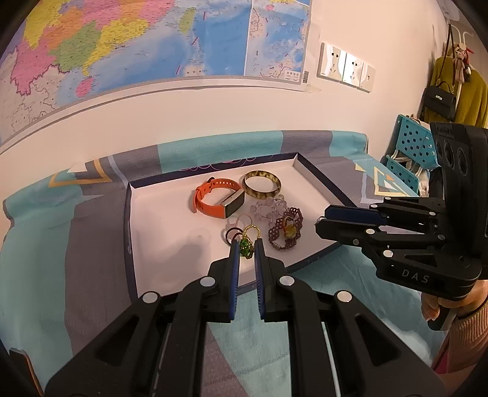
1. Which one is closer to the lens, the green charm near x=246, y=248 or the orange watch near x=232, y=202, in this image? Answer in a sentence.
That would be the green charm.
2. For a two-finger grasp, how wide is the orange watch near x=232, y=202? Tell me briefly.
About 68 millimetres, judging by the image.
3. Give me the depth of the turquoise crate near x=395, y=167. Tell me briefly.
668 millimetres or so.
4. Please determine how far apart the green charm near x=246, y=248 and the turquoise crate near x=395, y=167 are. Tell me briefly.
Approximately 874 millimetres.
